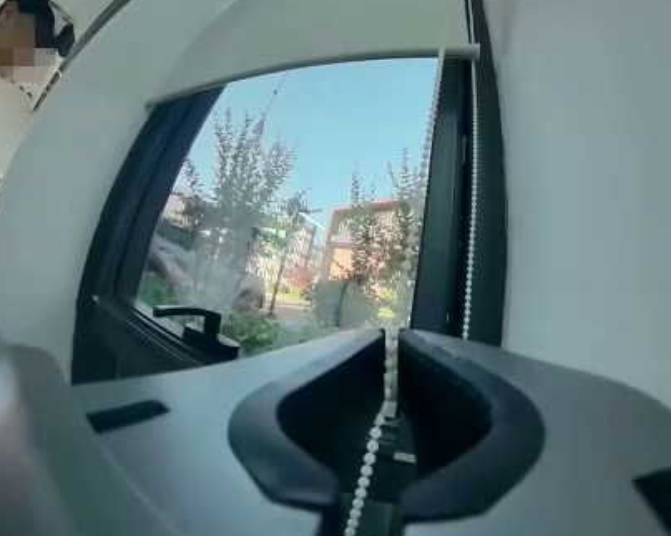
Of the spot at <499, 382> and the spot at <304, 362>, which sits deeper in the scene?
I'd go with the spot at <304, 362>.
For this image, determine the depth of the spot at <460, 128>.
It's 26.8 cm away.
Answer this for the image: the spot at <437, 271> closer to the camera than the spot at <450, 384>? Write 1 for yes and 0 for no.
0
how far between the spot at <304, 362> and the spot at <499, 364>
They're about 6.1 cm apart.
